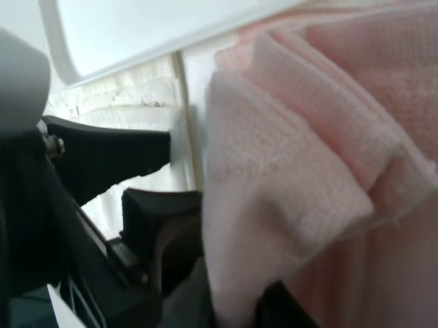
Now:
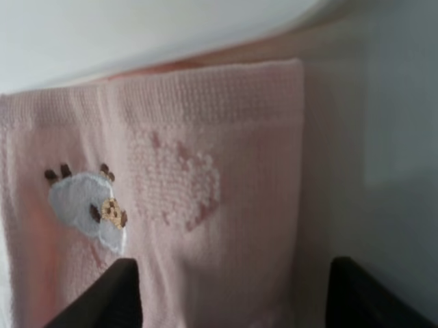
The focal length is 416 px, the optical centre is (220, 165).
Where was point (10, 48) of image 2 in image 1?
[126, 12]
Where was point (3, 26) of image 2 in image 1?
out of view
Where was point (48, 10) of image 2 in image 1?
out of view
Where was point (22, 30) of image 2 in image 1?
out of view
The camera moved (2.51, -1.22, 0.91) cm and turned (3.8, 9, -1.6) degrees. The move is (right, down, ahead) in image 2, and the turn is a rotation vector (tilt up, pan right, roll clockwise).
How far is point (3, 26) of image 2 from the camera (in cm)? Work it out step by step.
Match in image 1: out of view, so can't triangulate
Depth ≈ 24.2 cm
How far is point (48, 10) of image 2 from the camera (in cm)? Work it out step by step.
Match in image 1: out of view, so can't triangulate
Depth ≈ 20.6 cm
